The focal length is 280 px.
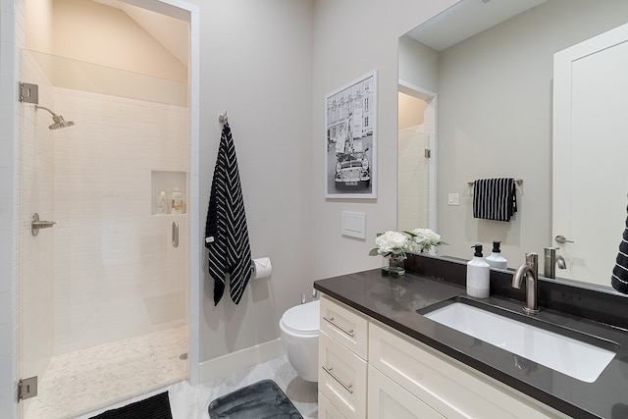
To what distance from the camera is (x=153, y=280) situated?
2307 millimetres

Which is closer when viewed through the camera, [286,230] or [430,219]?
[430,219]

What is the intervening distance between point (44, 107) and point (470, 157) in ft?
7.59

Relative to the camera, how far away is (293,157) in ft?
7.07

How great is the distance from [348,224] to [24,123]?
1.86 metres

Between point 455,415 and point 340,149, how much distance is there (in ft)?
5.10

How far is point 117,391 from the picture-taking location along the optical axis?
5.67 ft

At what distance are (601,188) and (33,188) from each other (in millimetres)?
2609

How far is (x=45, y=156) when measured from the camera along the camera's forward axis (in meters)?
1.71

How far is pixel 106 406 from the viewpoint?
5.32 feet

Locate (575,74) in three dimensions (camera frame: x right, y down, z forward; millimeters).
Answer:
(904, -468, 963)

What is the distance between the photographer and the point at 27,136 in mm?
1475

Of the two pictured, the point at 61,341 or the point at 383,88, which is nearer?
the point at 383,88

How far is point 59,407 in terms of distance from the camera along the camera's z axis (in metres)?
1.58

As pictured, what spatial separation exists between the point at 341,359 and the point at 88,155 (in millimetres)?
2151

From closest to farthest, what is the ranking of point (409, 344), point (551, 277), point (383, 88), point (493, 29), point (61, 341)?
point (409, 344)
point (551, 277)
point (493, 29)
point (383, 88)
point (61, 341)

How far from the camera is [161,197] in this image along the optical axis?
84.7 inches

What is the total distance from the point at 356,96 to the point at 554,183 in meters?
1.16

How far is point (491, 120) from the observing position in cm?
120

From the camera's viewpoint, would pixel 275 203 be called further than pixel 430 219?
Yes

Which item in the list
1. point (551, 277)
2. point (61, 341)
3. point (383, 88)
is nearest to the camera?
point (551, 277)

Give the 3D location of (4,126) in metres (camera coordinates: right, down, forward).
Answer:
(-1.45, -0.39, 1.30)

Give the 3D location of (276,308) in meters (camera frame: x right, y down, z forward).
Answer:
(-0.29, 0.77, 2.15)
